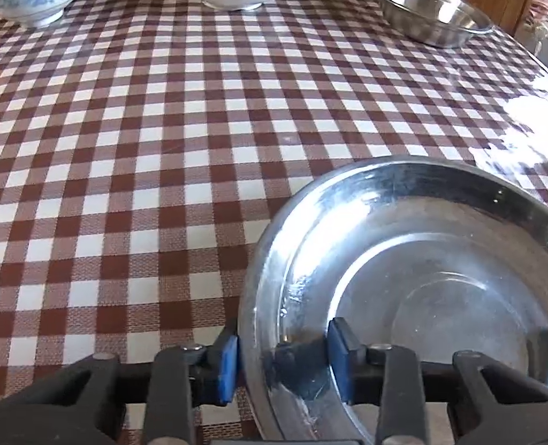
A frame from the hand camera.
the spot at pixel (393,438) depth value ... 6.1 cm.
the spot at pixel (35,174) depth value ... 22.7 cm.
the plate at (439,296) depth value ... 18.2 cm.
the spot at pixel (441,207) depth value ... 20.6 cm.
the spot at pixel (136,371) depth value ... 9.0 cm.
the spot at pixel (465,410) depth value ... 7.3 cm.
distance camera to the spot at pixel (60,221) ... 20.5 cm.
